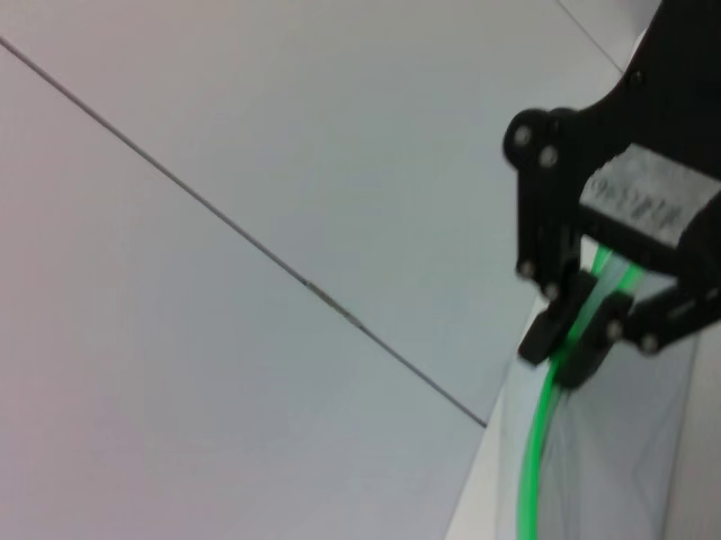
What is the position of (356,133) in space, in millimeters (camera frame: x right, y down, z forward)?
(2, -95, 467)

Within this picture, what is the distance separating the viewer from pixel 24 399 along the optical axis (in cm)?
34.2

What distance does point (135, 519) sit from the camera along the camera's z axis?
1.156ft

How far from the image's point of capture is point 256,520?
0.384 metres

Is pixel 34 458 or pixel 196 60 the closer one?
pixel 34 458

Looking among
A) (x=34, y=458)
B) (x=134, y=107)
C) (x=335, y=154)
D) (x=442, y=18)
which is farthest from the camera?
(x=442, y=18)

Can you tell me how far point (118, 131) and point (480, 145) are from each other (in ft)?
0.866

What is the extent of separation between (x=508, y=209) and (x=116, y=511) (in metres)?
0.340

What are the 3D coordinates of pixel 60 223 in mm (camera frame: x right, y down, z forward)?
(-155, -26, 367)

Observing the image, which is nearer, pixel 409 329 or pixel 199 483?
pixel 199 483

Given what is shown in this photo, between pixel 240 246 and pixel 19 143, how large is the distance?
0.129 meters

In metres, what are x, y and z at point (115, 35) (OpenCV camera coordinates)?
(-0.136, -0.137, 0.397)

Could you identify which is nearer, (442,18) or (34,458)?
(34,458)

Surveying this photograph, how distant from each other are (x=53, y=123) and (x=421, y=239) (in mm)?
241

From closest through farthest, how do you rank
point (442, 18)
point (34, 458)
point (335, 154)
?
point (34, 458) < point (335, 154) < point (442, 18)

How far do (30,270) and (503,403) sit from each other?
0.308m

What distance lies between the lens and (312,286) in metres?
0.431

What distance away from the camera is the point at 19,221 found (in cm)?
35.8

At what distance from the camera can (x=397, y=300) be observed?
18.11 inches

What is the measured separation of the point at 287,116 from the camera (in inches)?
17.45

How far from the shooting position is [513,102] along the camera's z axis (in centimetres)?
54.7

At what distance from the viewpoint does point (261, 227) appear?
1.382 ft

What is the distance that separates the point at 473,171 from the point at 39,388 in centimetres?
32.6
